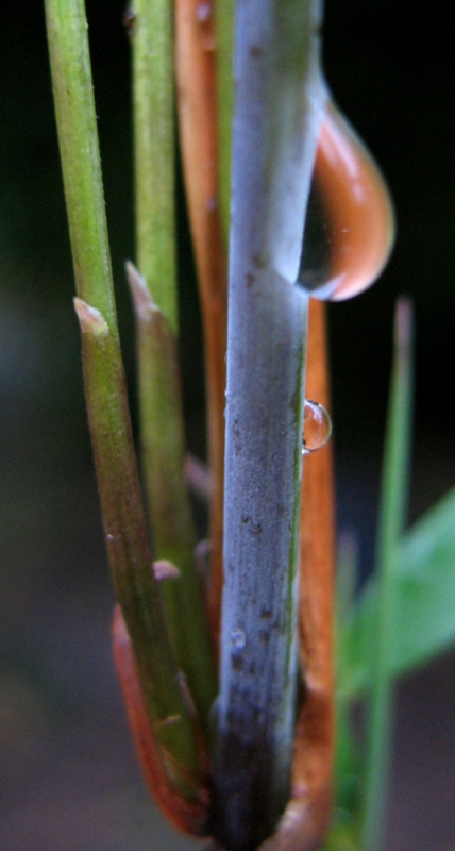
The distance from the camera to the tapered shoot tip at (138, 289) is 6 centimetres.
From the orange culm sheath at (149, 741) to the green stem at (388, 576) it is 2 centimetres.
Going straight from the spot at (265, 183) to the tapered shoot tip at (138, 289) covers 2 centimetres.
